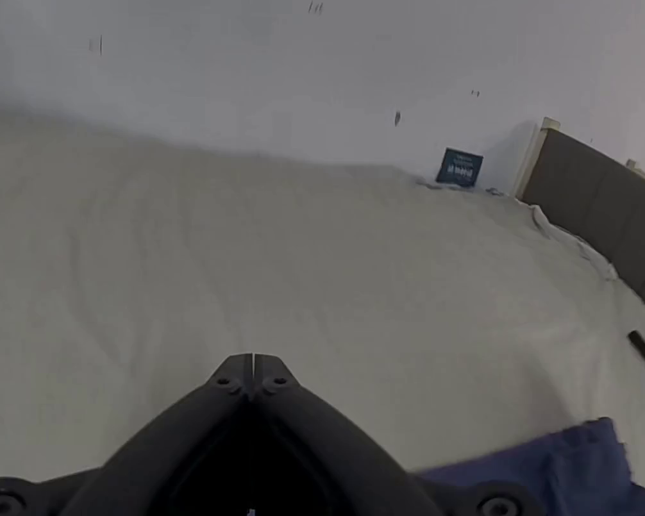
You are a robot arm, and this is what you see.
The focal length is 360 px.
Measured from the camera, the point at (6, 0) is 61 cm away.
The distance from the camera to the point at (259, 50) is 92 cm.
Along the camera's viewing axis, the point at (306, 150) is 113 cm out.
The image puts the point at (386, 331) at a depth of 52 cm.
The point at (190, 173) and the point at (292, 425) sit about 79 cm from each other.
